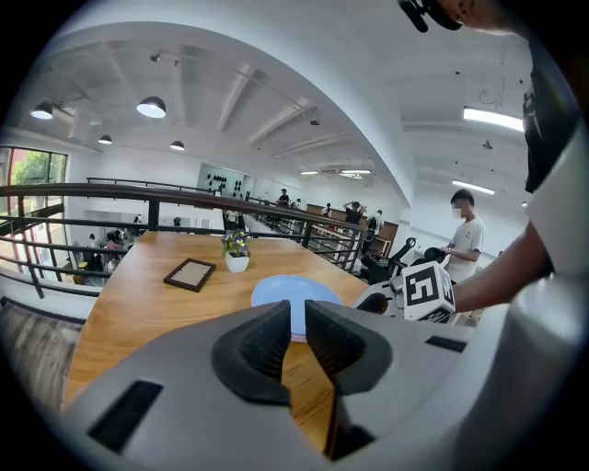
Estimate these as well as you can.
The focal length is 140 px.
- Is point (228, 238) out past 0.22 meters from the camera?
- yes
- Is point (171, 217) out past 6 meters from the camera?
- no
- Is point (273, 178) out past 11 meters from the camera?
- no
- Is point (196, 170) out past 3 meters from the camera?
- yes
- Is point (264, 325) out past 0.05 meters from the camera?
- yes
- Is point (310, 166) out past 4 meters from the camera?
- yes
